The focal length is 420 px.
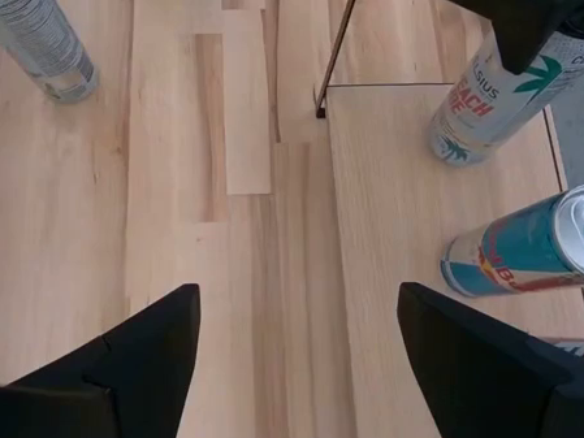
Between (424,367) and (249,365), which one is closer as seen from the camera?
(424,367)

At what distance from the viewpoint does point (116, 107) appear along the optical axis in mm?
409

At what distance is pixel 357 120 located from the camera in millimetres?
380

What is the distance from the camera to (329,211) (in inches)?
15.89

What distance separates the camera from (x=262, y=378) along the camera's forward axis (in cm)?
36.2

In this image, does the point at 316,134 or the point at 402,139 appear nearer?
the point at 402,139

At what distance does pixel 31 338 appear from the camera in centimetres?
35.0

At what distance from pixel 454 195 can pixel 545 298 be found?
0.363 ft

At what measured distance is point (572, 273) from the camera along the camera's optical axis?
0.228 metres

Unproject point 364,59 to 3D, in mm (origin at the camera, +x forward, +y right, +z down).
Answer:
(447, 75, -166)

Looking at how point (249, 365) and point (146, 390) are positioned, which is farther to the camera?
point (249, 365)

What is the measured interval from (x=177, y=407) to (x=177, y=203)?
323 millimetres

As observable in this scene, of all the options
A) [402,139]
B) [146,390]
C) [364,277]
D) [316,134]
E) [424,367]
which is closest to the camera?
[146,390]

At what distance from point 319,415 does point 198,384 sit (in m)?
0.107

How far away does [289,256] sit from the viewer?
390 mm

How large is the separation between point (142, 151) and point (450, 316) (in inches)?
14.59

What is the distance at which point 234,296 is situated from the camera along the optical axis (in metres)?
0.376

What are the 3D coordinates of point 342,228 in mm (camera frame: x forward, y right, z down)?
(356, 42, 8)

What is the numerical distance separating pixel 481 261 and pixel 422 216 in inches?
3.17

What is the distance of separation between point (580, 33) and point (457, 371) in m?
0.215

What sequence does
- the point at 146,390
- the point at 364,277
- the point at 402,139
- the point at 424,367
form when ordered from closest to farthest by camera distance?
the point at 146,390 < the point at 424,367 < the point at 364,277 < the point at 402,139

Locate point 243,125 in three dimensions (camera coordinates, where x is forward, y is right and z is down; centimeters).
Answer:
(41.7, -4.8, -9.2)

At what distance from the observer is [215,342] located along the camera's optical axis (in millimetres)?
365
